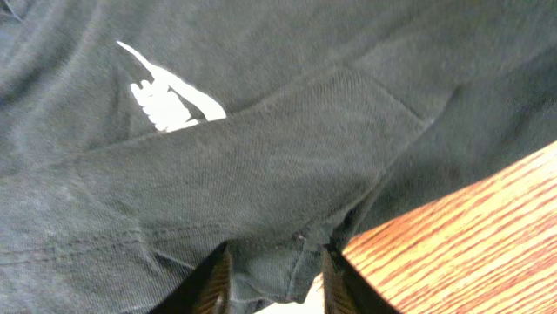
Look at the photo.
* **hand move to the cloth seen at [351, 105]:** right by 1.0 inches / up by 1.8 inches / forward by 0.8 inches
